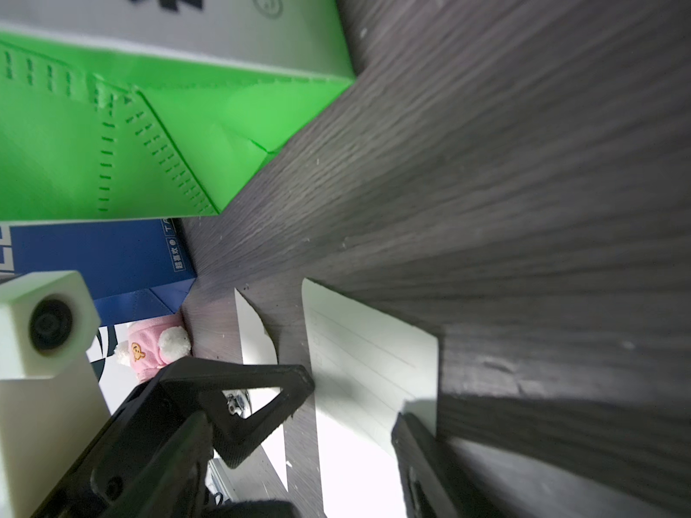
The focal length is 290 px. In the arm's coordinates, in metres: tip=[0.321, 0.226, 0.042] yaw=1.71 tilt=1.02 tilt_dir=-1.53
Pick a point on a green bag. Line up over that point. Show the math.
Green bag: pixel (59, 128)
Going straight down, the gripper lands at: (374, 392)
Offset right in the picture ≈ -0.065 m
Offset up in the picture ≈ 0.085 m
Picture right, in the arm's axes = (cos(yaw), sin(yaw)) = (cos(1.71), sin(1.71)) = (-0.139, 0.990)
Picture up, in the arm's axes = (-sin(yaw), cos(yaw)) = (-0.990, -0.139)
Move = offset right × picture right + offset up × picture up = -0.065 × (-0.139, 0.990) + 0.085 × (-0.990, -0.139) = (-0.075, -0.076) m
New position = tip + move = (0.321, 0.226) + (-0.075, -0.076) = (0.246, 0.150) m
Distance to move = √((-0.075)² + (-0.076)²) = 0.107 m
Lined up before moving (within 0.02 m)? 0.107 ≥ 0.02, so no
